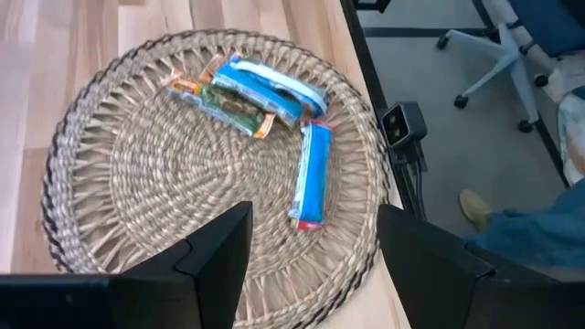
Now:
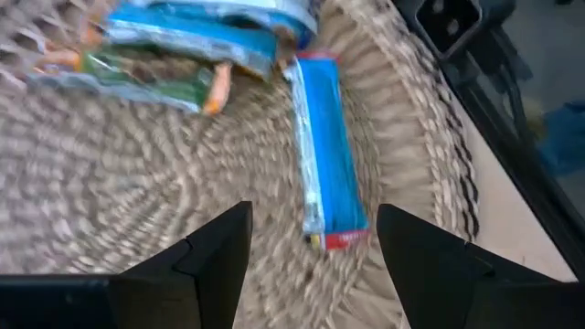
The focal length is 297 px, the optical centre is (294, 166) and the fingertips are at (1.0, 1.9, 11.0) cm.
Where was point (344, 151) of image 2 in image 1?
[322, 180]
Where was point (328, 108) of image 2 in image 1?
[320, 155]
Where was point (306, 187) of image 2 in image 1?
[296, 193]
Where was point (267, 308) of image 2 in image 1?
[256, 251]
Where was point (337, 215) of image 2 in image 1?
[308, 212]
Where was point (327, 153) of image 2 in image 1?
[313, 178]
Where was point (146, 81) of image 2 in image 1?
[229, 111]
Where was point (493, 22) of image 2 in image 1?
[415, 137]
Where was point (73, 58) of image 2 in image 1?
[194, 87]
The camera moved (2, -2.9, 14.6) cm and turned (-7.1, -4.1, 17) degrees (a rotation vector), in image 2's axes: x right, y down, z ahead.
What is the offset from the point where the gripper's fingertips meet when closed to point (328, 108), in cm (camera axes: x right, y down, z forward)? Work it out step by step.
Match in image 1: (320, 155)
Lens distortion: small
With the camera's turn undone = (320, 155) rotated by (7.1, 4.1, -17) degrees = (332, 108)
Disparity in x = 332 - 328 = 4 px, too small to triangulate
Depth by eye: about 18.4 cm
Right of the camera = (x - centre x) * depth / focal length = (328 - 294) * 18.4 / 297 = 2.1 cm
Down from the camera = (y - centre y) * depth / focal length = (108 - 166) * 18.4 / 297 = -3.6 cm
From the fingertips = (right, down, depth) - fingertips = (2.1, -3.6, 18.4) - (1.0, 1.9, 11.0) = (1.1, -5.5, 7.4) cm
Would closing now pinch that exact spot? no
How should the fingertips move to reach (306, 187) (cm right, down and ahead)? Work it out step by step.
Match in image 1: (296, 193)
Lens distortion: small
With the camera's turn undone = (296, 193) rotated by (7.1, 4.1, -17) degrees = (319, 152)
Disparity in y = 152 - 187 = -35 px
Pixels from centre = 152 - 166 = -14 px
Depth = (focal length * move down - pixels from centre * move ahead) / disparity = (297 * (-2.9) - (-14) * 14.6) / (-35) = (-861.3 - (-204.4)) / (-35) = -656.9 / (-35) = 18.8 cm
Right of the camera = (x - centre x) * depth / focal length = (306 - 294) * 18.8 / 297 = 0.8 cm
Down from the camera = (y - centre y) * depth / focal length = (187 - 166) * 18.8 / 297 = 1.3 cm
From the fingertips = (right, down, depth) - fingertips = (0.8, 1.3, 18.8) - (1.0, 1.9, 11.0) = (-0.2, -0.6, 7.8) cm
Would closing now pinch that exact spot? no
